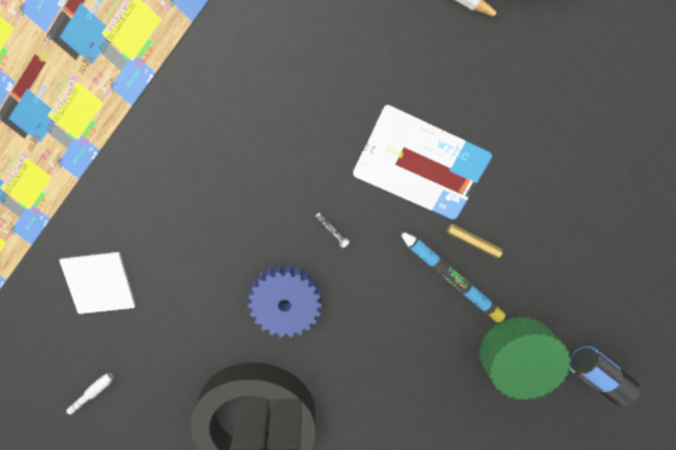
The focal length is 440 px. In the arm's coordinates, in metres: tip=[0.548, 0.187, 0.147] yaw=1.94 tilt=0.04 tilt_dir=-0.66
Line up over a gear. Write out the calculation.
Gear: pixel (280, 311)
Going straight down, the gripper lands at: (298, 225)
Offset right in the image ≈ -0.014 m
Offset up in the image ≈ -0.066 m
Image right, in the arm's axes = (cos(yaw), sin(yaw)) = (cos(1.94), sin(1.94)) = (-0.361, 0.933)
Image up, in the arm's axes = (-sin(yaw), cos(yaw)) = (-0.933, -0.361)
Move = offset right × image right + offset up × image up = -0.014 × (-0.361, 0.933) + (-0.066) × (-0.933, -0.361) = (0.067, 0.011) m
Goal = tip + move = (0.548, 0.187) + (0.067, 0.011) = (0.615, 0.198) m
Distance to move = √(0.067² + 0.011²) = 0.068 m
Lined up before the move (within 0.02 m)? 0.068 ≥ 0.02, so no
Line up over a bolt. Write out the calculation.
Bolt: pixel (333, 231)
Going straight down, the gripper lands at: (298, 225)
Offset right in the image ≈ 0.027 m
Offset up in the image ≈ -0.002 m
Image right, in the arm's axes = (cos(yaw), sin(yaw)) = (cos(1.94), sin(1.94)) = (-0.361, 0.933)
Image up, in the arm's axes = (-sin(yaw), cos(yaw)) = (-0.933, -0.361)
Move = offset right × image right + offset up × image up = 0.027 × (-0.361, 0.933) + (-0.002) × (-0.933, -0.361) = (-0.008, 0.026) m
Goal = tip + move = (0.548, 0.187) + (-0.008, 0.026) = (0.540, 0.213) m
Distance to move = √((-0.008)² + 0.026²) = 0.027 m
Lined up before the move (within 0.02 m)? 0.027 ≥ 0.02, so no
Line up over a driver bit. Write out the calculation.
Driver bit: pixel (475, 240)
Going straight down, the gripper lands at: (298, 225)
Offset right in the image ≈ 0.134 m
Offset up in the image ≈ -0.007 m
Image right, in the arm's axes = (cos(yaw), sin(yaw)) = (cos(1.94), sin(1.94)) = (-0.361, 0.933)
Image up, in the arm's axes = (-sin(yaw), cos(yaw)) = (-0.933, -0.361)
Move = offset right × image right + offset up × image up = 0.134 × (-0.361, 0.933) + (-0.007) × (-0.933, -0.361) = (-0.042, 0.128) m
Goal = tip + move = (0.548, 0.187) + (-0.042, 0.128) = (0.506, 0.315) m
Distance to move = √((-0.042)² + 0.128²) = 0.135 m
Lined up before the move (within 0.02 m)? 0.135 ≥ 0.02, so no
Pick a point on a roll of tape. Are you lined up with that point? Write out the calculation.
Roll of tape: pixel (240, 385)
Going straight down, the gripper lands at: (298, 225)
Offset right in the image ≈ -0.046 m
Offset up in the image ≈ -0.131 m
Image right, in the arm's axes = (cos(yaw), sin(yaw)) = (cos(1.94), sin(1.94)) = (-0.361, 0.933)
Image up, in the arm's axes = (-sin(yaw), cos(yaw)) = (-0.933, -0.361)
Move = offset right × image right + offset up × image up = -0.046 × (-0.361, 0.933) + (-0.131) × (-0.933, -0.361) = (0.139, 0.004) m
Goal = tip + move = (0.548, 0.187) + (0.139, 0.004) = (0.687, 0.191) m
Distance to move = √(0.139² + 0.004²) = 0.139 m
Lined up (within 0.02 m)? 0.139 ≥ 0.02, so no
